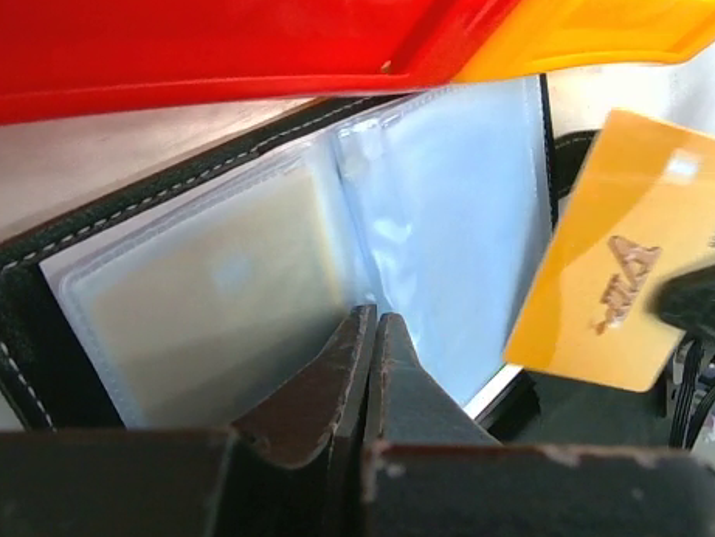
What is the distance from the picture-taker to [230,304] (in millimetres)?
127

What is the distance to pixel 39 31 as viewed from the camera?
0.203ft

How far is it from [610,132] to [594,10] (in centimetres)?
4.5

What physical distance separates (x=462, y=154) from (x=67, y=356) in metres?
0.11

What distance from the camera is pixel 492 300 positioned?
7.28 inches

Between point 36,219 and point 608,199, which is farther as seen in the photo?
point 608,199

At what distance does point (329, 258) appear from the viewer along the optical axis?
142 mm

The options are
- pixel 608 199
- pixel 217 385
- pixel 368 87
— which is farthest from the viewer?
pixel 608 199

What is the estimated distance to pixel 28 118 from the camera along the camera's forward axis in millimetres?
69

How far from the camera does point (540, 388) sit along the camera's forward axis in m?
0.23

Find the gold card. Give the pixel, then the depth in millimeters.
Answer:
(633, 256), 177 millimeters

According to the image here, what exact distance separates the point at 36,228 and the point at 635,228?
0.15 m

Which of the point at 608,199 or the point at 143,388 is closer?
the point at 143,388

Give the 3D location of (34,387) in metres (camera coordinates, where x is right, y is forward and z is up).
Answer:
(-0.054, 0.105, -0.020)

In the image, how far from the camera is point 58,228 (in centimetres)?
10.4

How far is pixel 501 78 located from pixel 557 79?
0.09 m

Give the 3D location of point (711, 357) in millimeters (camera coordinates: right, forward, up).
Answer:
(196, 325, -50)

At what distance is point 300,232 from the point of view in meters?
0.14
